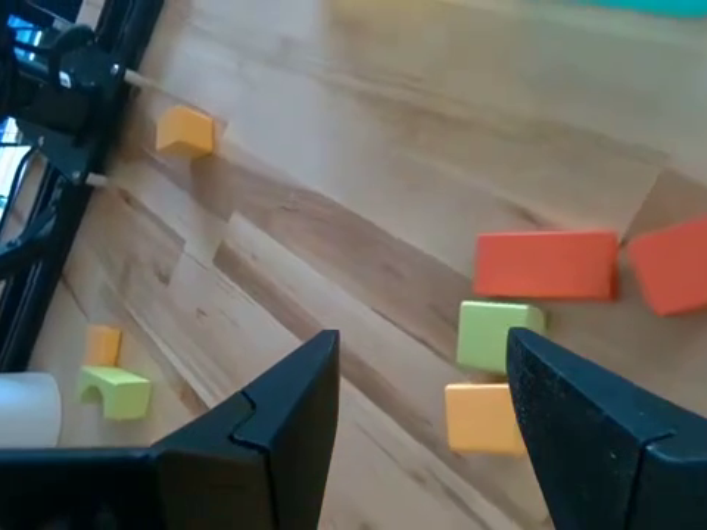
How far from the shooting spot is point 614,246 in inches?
7.67

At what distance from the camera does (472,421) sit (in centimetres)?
20.6

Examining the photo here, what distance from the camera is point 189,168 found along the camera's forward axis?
1.355ft

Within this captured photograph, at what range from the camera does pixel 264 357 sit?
1.078 ft

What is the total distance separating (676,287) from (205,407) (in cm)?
31.3

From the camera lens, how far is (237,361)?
34.3cm

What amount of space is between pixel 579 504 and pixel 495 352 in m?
0.13

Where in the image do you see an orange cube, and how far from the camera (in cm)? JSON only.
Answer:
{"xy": [479, 417], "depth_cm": 20.4}

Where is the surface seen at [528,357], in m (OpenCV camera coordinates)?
(0.033, 0.017, 0.089)

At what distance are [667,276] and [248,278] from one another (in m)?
0.26

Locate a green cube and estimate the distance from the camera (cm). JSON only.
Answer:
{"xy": [495, 330], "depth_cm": 20.4}

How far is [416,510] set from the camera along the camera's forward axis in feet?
0.81

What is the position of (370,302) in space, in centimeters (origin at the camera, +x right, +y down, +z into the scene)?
(1.0, 2.2, 28.2)

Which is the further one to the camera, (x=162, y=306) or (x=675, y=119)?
(x=162, y=306)

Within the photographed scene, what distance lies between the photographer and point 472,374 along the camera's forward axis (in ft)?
0.78

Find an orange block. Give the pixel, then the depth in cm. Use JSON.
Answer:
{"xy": [186, 133], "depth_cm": 37.9}

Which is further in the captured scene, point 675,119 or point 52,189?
point 52,189

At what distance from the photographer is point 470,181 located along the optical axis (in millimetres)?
253

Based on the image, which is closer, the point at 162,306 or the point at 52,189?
the point at 162,306

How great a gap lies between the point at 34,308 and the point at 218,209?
0.991ft
